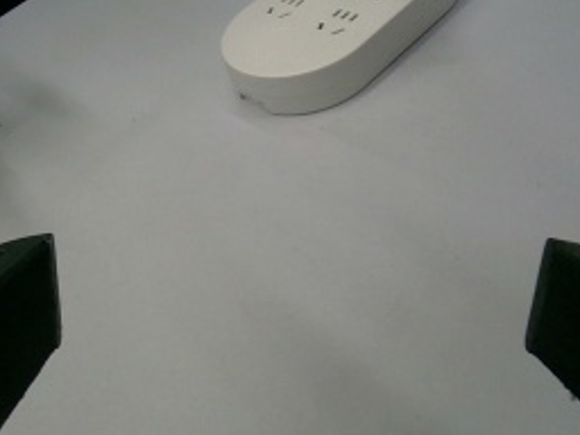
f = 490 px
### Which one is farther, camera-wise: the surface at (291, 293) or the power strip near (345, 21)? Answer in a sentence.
Comparing the power strip near (345, 21) and the surface at (291, 293), the more distant object is the power strip near (345, 21).

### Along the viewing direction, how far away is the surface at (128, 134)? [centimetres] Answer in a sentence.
The range from the camera to the surface at (128, 134) is 32.4 centimetres.

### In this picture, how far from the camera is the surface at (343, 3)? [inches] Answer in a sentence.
Seen from the camera, the surface at (343, 3) lies at a depth of 11.9 inches.

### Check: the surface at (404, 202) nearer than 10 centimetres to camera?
No.

